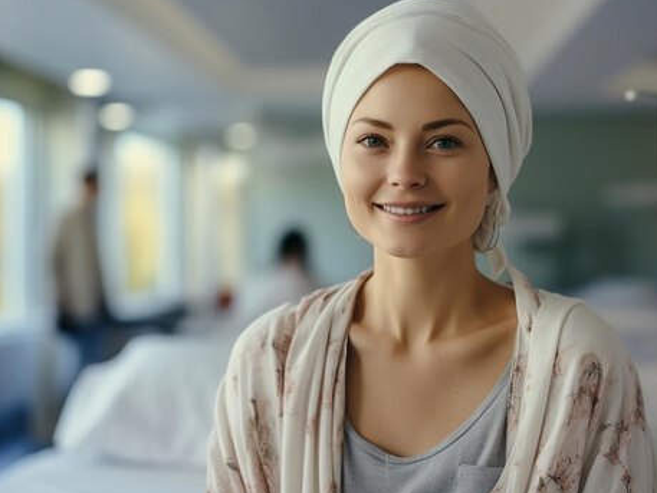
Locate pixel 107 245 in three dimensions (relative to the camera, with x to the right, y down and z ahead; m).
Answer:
(-1.55, -0.01, 6.85)

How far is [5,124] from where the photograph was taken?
5.81 m

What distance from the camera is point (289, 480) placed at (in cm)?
116

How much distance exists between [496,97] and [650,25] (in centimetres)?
249

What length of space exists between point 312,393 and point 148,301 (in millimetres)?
6930

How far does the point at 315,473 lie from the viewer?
115cm

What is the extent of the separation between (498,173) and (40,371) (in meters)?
4.72

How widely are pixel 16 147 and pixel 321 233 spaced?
2.00 metres

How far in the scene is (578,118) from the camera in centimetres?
474

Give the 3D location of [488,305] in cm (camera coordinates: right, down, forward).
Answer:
(21, 8, 126)

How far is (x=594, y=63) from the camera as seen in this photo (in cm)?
420

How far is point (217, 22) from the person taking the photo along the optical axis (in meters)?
4.51

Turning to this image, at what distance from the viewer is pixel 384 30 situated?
1.13 m

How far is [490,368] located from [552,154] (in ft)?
12.4

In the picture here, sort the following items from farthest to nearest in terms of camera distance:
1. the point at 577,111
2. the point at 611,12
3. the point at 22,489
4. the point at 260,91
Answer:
1. the point at 260,91
2. the point at 577,111
3. the point at 611,12
4. the point at 22,489

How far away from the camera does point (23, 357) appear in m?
5.71

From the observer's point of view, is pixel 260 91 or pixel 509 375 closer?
pixel 509 375

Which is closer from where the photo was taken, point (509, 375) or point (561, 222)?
point (509, 375)

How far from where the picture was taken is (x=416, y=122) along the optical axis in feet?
3.63

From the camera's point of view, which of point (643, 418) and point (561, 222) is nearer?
point (643, 418)

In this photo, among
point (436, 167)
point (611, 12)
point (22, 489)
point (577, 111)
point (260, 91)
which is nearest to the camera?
point (436, 167)

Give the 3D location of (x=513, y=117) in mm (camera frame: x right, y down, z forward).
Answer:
(225, -157, 1162)

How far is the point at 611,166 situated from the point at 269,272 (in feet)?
6.73
